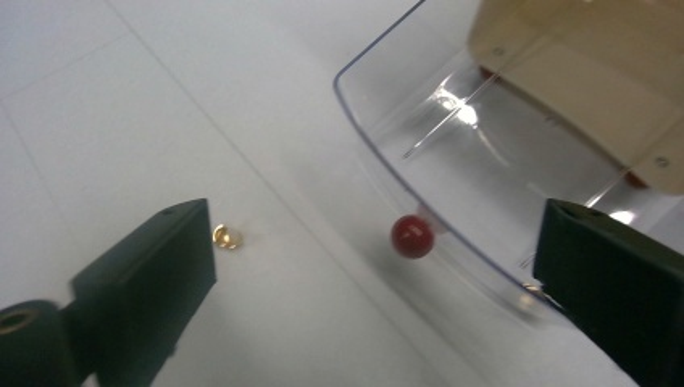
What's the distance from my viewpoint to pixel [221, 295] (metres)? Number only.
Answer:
0.159
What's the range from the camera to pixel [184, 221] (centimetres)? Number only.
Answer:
7.8
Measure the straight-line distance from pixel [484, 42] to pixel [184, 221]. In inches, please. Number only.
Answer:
7.2
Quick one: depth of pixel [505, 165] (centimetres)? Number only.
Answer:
18.2
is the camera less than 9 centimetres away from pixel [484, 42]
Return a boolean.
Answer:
false
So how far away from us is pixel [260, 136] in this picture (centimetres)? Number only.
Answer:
19.8
